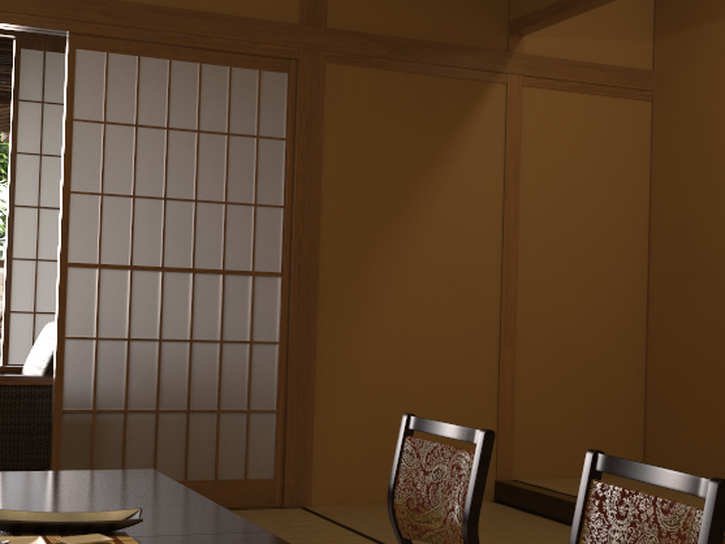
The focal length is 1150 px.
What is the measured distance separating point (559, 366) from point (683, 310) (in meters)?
0.63

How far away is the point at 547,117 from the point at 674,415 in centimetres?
153

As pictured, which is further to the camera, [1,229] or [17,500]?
[1,229]

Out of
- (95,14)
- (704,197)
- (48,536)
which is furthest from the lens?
(704,197)

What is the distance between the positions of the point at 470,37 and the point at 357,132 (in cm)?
74

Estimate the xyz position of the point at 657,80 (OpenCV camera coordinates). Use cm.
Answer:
(144, -94, 576)

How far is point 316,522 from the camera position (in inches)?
181

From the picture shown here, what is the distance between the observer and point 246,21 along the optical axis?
490cm

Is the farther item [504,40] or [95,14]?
[504,40]

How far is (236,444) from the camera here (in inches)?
326

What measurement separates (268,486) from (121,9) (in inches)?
82.2

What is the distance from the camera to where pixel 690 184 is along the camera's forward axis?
5514 millimetres

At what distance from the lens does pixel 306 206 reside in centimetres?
500

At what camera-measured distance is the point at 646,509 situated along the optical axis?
8.04ft

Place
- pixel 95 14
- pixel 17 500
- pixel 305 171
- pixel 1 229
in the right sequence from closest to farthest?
pixel 17 500 < pixel 95 14 < pixel 305 171 < pixel 1 229

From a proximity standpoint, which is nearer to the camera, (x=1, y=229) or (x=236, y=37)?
(x=236, y=37)

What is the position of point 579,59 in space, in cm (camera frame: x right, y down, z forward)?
(104, -102, 562)

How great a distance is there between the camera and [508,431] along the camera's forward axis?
5.40 metres

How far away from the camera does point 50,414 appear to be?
16.0ft

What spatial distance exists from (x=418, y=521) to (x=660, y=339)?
2.69 meters

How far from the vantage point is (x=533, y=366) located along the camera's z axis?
18.0 feet

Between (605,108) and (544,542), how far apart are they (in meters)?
2.27

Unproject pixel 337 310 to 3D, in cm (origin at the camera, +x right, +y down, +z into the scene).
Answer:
(-11, 17, 506)
